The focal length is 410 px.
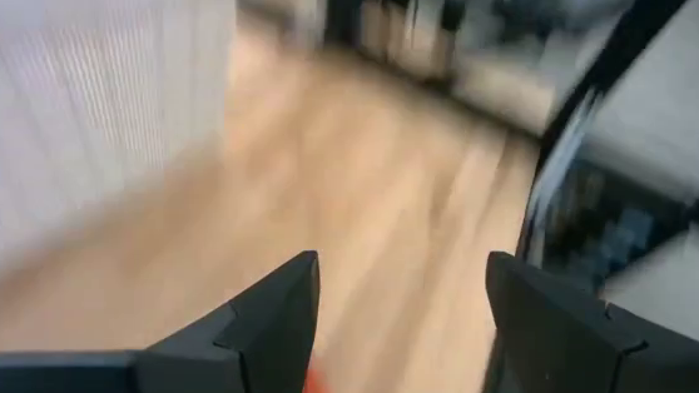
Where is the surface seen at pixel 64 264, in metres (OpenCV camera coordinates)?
(-0.252, 0.061, 0.367)

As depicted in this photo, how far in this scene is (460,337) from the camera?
0.43 m

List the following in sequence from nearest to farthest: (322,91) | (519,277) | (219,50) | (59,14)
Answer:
(519,277) → (59,14) → (219,50) → (322,91)

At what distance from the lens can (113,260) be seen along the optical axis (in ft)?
1.25

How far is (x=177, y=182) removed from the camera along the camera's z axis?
44.9 cm

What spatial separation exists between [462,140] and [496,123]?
0.276ft

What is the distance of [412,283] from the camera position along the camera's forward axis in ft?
1.49

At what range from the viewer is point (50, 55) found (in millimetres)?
267

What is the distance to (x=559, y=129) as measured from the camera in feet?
1.79

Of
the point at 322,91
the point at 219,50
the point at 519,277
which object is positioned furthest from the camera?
the point at 322,91

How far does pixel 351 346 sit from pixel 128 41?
1.054 feet

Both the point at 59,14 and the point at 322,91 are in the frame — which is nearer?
the point at 59,14

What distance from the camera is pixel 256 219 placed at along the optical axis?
17.69 inches

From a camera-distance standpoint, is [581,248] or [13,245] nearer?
[13,245]

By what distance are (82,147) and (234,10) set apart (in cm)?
17.4

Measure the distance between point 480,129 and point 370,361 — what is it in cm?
43.1

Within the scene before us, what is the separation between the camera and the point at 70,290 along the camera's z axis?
0.36 metres

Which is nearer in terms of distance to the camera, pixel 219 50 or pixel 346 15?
pixel 219 50

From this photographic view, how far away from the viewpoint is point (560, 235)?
2.176 feet

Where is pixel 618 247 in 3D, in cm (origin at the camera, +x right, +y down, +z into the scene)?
(42.8, 8.1, 62.1)

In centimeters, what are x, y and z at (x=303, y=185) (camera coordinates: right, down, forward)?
(-5.4, -1.3, 49.3)

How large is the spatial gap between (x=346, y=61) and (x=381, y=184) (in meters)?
0.25

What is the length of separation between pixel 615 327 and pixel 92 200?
0.42 metres
